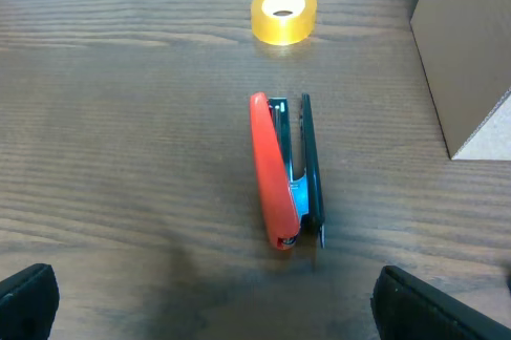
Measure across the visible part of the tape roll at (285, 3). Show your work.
True span ~ 5.0 cm
Opposite edges: (251, 15), (315, 15)
Span in the image = 315 - 251 = 64 px
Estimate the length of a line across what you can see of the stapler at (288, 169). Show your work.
True span ~ 3.6 cm
Opposite edges: (257, 174), (318, 166)
Span in the image = sqrt((318 - 257)**2 + (174 - 166)**2) = 62 px
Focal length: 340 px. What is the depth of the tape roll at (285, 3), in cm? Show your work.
Depth = focal length * true span / span in the image = 340 * 5.0 / 64 = 26.6 cm
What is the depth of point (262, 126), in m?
0.207
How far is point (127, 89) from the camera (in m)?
0.273
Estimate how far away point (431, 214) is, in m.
0.189
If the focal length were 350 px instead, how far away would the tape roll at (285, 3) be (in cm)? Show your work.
Depth = focal length * true span / span in the image = 350 * 5.0 / 64 = 27.3 cm
